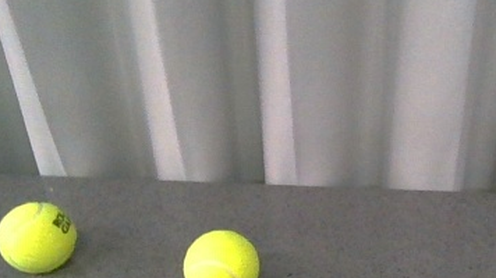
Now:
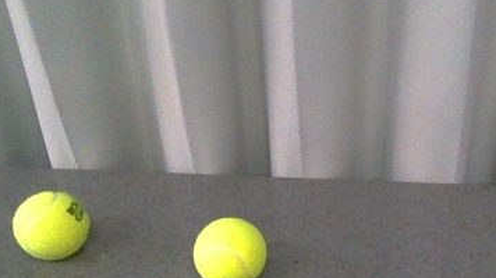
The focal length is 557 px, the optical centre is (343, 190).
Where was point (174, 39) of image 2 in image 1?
[165, 43]
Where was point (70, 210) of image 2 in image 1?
[56, 222]
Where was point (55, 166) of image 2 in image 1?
[42, 173]
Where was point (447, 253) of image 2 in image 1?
[446, 265]
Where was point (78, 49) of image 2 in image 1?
[66, 53]
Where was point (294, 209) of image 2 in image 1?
[288, 218]
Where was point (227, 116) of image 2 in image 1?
[220, 121]
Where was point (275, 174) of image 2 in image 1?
[268, 181]
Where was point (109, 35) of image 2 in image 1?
[97, 39]
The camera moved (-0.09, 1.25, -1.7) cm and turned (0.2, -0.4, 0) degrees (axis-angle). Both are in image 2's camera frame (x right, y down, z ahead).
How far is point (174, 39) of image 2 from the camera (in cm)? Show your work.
In image 1: (165, 43)
Lens distortion: small
With the camera's turn undone = (165, 43) rotated by (-0.2, 0.4, 0) degrees = (169, 45)
Parallax in y = 45 - 39 = 6 px, too small to triangulate
Depth ≈ 62.0 cm
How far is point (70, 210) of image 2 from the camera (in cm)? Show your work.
In image 1: (56, 222)
Lens distortion: small
With the camera's turn undone = (56, 222) rotated by (-0.2, 0.4, 0) degrees = (61, 224)
Parallax in y = 224 - 210 = 14 px
Pixels from centre = 224 - 190 = 34 px
Depth = (focal length × move down - pixels from centre × move ahead) / parallax = (557 × 1.25 - 34 × (-1.7)) / 14 = (696.25 - (-57.8)) / 14 = 754.05 / 14 = 53.9 cm
